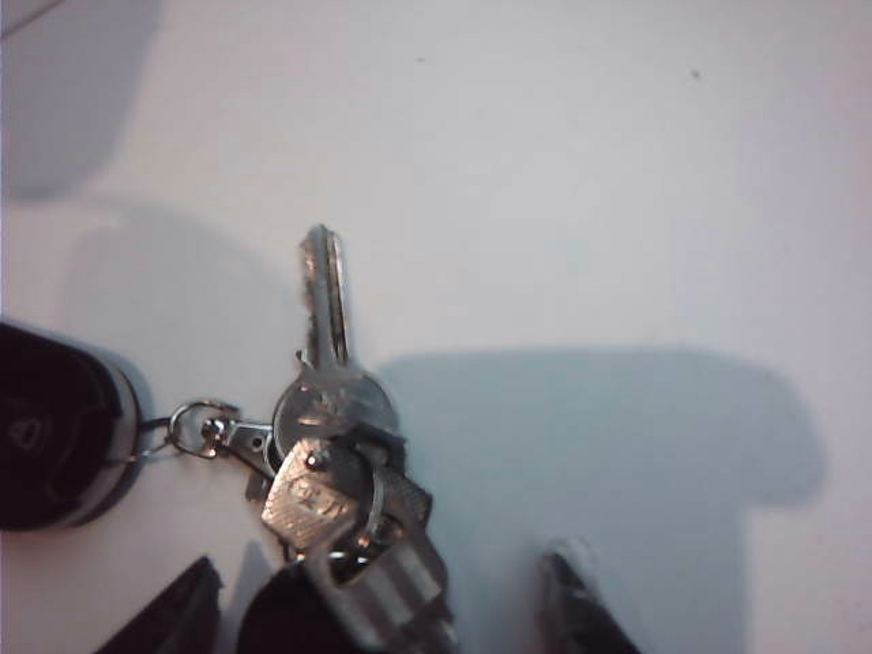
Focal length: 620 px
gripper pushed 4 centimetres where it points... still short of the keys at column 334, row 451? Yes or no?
no

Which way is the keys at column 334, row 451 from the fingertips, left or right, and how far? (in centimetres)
left: 1.1 centimetres

